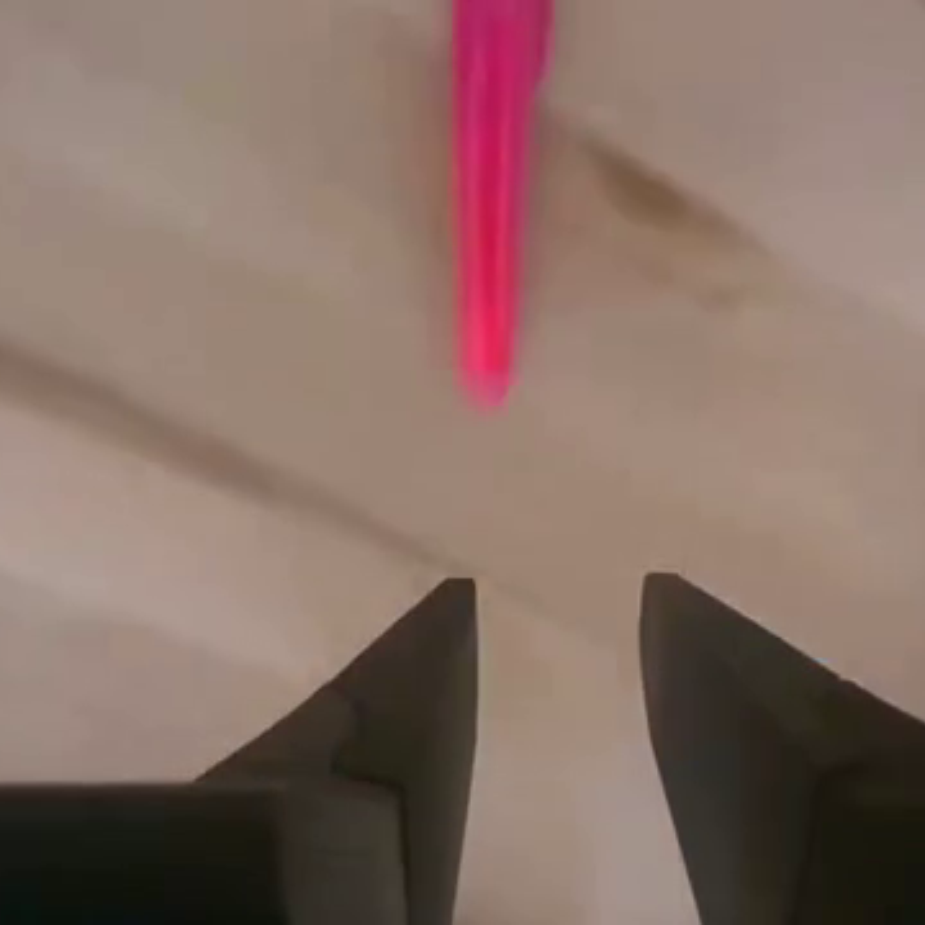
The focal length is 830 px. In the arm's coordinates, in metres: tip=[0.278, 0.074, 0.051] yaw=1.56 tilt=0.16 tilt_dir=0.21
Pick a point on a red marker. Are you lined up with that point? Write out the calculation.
Red marker: at (489, 206)
Spot straight below the gripper: (529, 400)
Gap right in the picture ~ -0.008 m
Gap up in the picture ~ 0.039 m
Picture right, in the arm's axes = (cos(yaw), sin(yaw)) = (cos(1.56), sin(1.56)) = (0.011, 1.000)
Picture up, in the arm's axes = (-sin(yaw), cos(yaw)) = (-1.000, 0.011)
Move = gap right * picture right + gap up * picture up = -0.008 * (0.011, 1.000) + 0.039 * (-1.000, 0.011) = (-0.039, -0.008) m
New position = tip + move = (0.278, 0.074) + (-0.039, -0.008) = (0.239, 0.066) m
Length of the move = sqrt((-0.039)**2 + (-0.008)**2) = 0.040 m
Lined up (within 0.02 m)? 0.040 >= 0.02, so no
